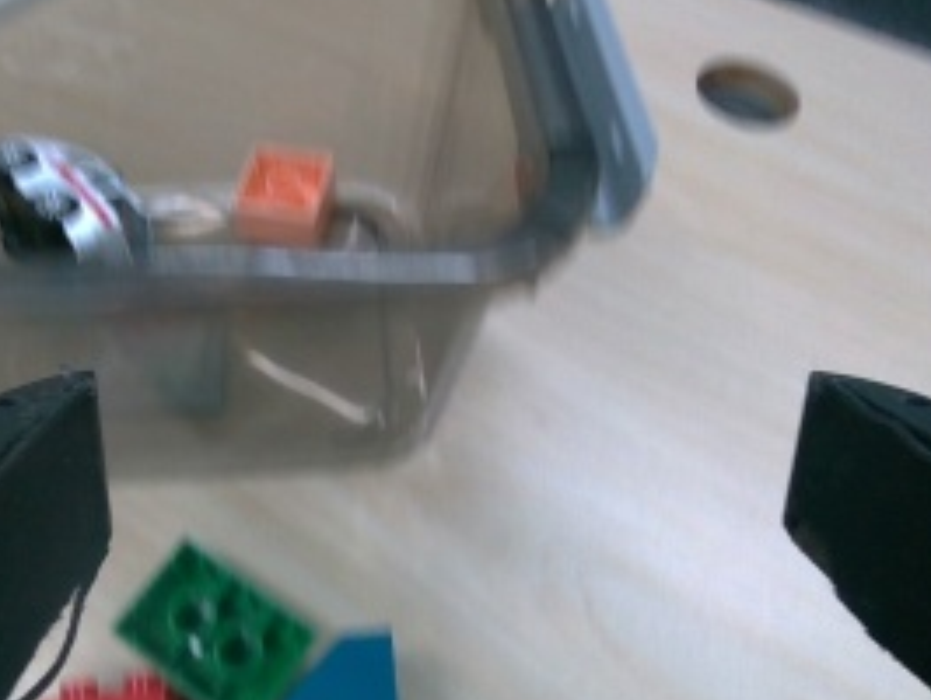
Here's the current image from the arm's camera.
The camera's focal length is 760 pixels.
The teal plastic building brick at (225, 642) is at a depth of 8.1 in.
